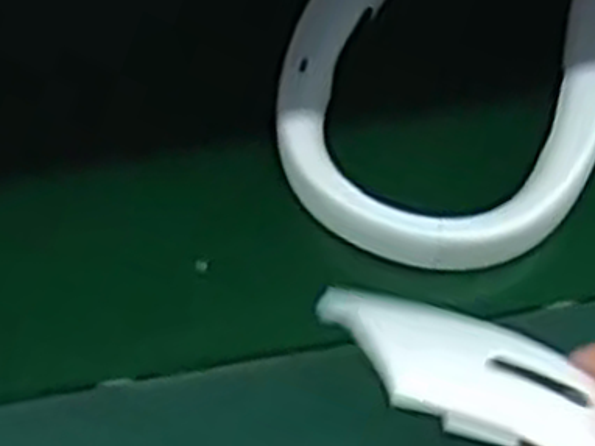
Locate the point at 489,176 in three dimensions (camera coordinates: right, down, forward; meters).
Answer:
(0.106, -0.025, 0.663)

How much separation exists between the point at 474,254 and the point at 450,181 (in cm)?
4.5

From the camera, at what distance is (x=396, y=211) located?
2.143 feet

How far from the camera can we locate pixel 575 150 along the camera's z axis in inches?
25.89

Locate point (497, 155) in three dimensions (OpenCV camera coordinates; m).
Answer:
(0.112, -0.038, 0.674)

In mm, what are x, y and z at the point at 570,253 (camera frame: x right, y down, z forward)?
(220, 24, 962)

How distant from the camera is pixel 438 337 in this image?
48.0cm

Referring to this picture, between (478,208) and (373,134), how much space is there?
0.264ft

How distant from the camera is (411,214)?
0.653 m

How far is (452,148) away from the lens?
0.679 metres

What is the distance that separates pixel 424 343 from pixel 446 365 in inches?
0.53

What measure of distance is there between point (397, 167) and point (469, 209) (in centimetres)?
4.9

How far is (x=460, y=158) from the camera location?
674 millimetres

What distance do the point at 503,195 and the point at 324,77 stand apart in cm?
12.2

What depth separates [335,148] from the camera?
0.685 meters

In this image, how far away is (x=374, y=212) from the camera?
2.146ft

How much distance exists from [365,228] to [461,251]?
0.177ft

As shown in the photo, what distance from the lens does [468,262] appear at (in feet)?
2.128
